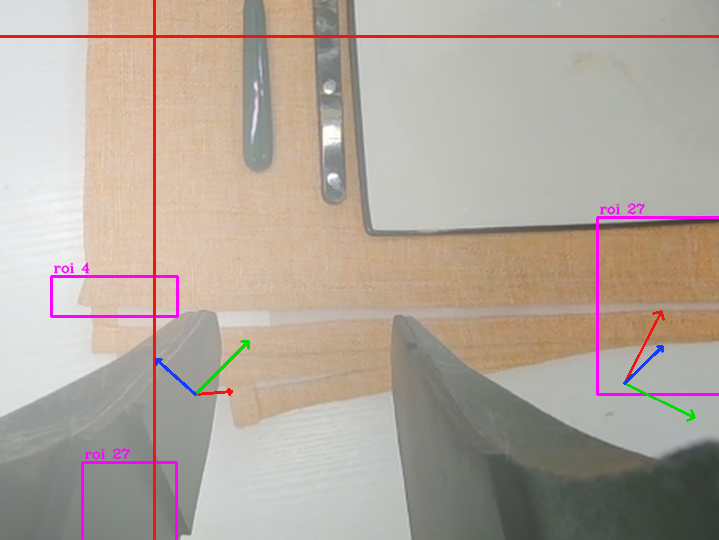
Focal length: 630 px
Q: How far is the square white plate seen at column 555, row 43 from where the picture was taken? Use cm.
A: 32.9 centimetres.
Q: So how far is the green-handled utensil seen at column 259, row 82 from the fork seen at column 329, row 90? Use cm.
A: 3.5 centimetres.
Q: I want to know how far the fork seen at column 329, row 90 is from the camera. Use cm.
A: 31.1 centimetres.
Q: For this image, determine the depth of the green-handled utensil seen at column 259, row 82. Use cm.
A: 30.1 centimetres.
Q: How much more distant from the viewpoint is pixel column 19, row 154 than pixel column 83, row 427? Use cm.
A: 21.9 centimetres.
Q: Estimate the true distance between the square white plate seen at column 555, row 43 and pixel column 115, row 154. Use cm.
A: 23.2 centimetres.
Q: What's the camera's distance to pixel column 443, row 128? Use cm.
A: 32.0 centimetres.
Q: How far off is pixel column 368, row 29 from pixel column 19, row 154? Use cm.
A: 18.4 centimetres.
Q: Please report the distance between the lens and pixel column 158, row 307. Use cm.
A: 30.3 centimetres.
